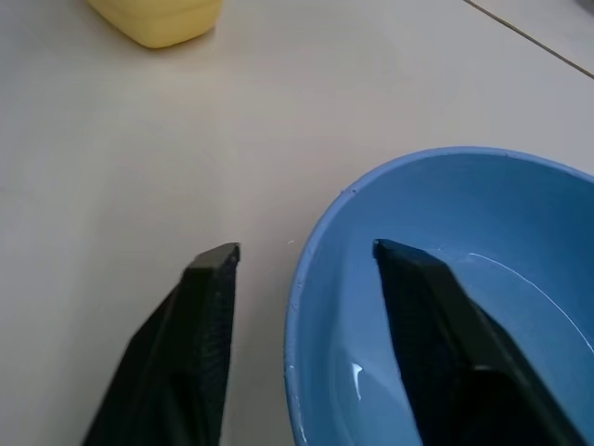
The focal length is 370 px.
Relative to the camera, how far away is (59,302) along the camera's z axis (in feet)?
0.415

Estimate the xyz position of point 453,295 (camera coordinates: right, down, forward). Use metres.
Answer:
(0.030, 0.014, 0.069)

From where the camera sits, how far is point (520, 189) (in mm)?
130

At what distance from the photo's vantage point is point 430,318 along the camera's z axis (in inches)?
2.68

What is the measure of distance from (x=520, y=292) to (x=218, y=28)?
0.664 ft

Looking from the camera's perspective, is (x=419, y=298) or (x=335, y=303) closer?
(x=419, y=298)

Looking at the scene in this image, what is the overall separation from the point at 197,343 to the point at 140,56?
0.180 meters

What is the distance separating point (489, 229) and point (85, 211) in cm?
15.7

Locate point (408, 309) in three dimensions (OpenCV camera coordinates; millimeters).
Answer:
(25, 19, 78)

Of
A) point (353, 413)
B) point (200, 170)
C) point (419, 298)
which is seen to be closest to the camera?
point (419, 298)

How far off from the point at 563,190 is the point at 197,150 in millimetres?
145

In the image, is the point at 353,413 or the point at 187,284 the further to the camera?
the point at 353,413

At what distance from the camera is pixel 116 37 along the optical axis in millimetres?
196

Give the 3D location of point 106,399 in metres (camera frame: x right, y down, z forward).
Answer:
(-0.031, 0.029, 0.061)

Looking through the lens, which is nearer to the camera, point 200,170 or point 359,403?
point 359,403

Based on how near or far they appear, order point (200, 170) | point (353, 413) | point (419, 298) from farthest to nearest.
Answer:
point (200, 170)
point (353, 413)
point (419, 298)

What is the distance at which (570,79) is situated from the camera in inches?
9.66

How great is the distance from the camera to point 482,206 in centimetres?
13.3

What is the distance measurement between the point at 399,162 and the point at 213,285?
75 mm

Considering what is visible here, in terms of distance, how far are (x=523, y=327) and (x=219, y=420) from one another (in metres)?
0.122

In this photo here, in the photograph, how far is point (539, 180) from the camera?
5.04 inches

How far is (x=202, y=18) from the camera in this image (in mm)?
185

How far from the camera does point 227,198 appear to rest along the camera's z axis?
15.4cm
